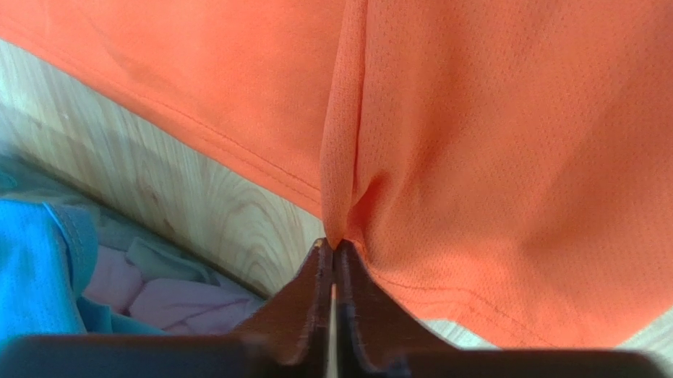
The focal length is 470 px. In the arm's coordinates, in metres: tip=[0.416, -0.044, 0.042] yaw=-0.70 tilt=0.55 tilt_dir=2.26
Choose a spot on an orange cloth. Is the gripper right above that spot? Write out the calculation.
Orange cloth: pixel (535, 119)
Spot straight below the gripper: (354, 228)
Gap right in the image ≈ 0.041 m
Gap up in the image ≈ 0.049 m
Image right, in the arm's axes = (cos(yaw), sin(yaw)) = (cos(-0.70), sin(-0.70)) = (0.765, -0.644)
Image up, in the arm's axes = (-sin(yaw), cos(yaw)) = (0.644, 0.765)
Move = gap right × image right + gap up × image up = 0.041 × (0.765, -0.644) + 0.049 × (0.644, 0.765) = (0.063, 0.011) m
Target = tip + move = (0.416, -0.044) + (0.063, 0.011) = (0.479, -0.033) m
Distance to move = √(0.063² + 0.011²) = 0.064 m
Lined up (within 0.02 m)? 0.064 ≥ 0.02, so no
